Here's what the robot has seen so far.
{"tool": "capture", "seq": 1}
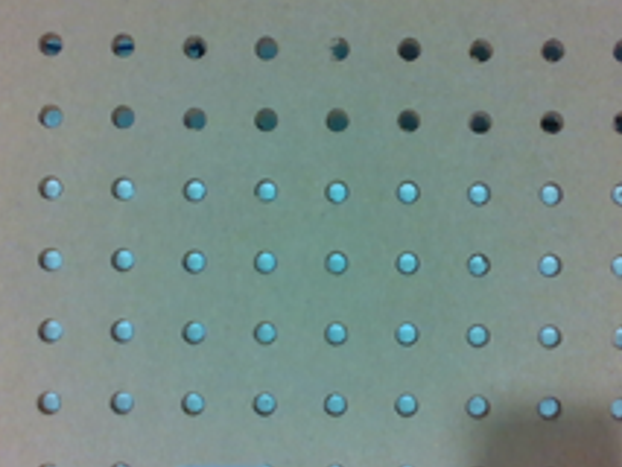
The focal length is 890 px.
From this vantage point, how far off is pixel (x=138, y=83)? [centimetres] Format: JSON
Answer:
{"answer_cm": 32.1}
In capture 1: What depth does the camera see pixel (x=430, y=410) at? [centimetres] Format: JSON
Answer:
{"answer_cm": 31.8}
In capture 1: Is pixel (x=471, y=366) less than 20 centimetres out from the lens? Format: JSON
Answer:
{"answer": false}
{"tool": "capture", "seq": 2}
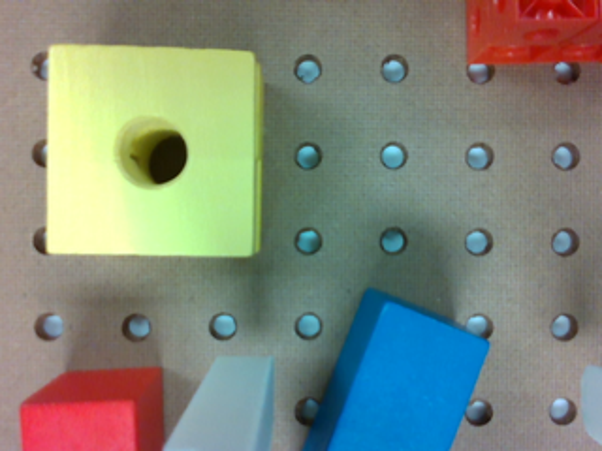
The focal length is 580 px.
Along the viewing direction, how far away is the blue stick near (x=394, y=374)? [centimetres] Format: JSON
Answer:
{"answer_cm": 14.2}
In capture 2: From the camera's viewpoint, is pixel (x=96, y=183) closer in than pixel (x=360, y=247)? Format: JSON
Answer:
{"answer": true}
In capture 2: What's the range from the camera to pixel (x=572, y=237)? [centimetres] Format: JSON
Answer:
{"answer_cm": 17.3}
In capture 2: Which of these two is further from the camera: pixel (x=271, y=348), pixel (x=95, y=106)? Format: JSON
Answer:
{"answer": "pixel (x=271, y=348)"}
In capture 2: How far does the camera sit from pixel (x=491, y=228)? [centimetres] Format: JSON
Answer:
{"answer_cm": 17.2}
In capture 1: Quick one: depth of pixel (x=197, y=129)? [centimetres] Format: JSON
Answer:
{"answer_cm": 32.2}
